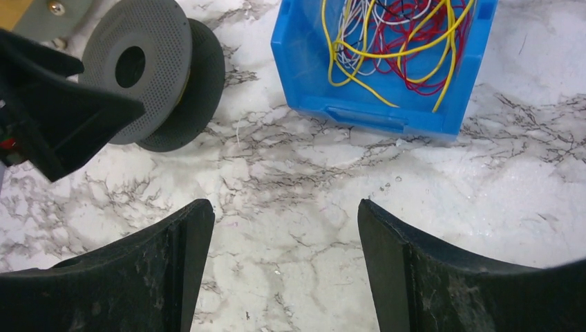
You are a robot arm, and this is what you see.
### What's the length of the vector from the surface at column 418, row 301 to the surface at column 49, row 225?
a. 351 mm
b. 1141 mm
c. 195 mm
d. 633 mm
d. 633 mm

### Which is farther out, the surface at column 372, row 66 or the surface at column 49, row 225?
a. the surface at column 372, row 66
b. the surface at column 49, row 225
b. the surface at column 49, row 225

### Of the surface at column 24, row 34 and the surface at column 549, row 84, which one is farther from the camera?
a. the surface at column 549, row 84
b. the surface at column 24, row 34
b. the surface at column 24, row 34

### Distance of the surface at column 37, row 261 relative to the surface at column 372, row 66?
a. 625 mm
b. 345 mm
a. 625 mm

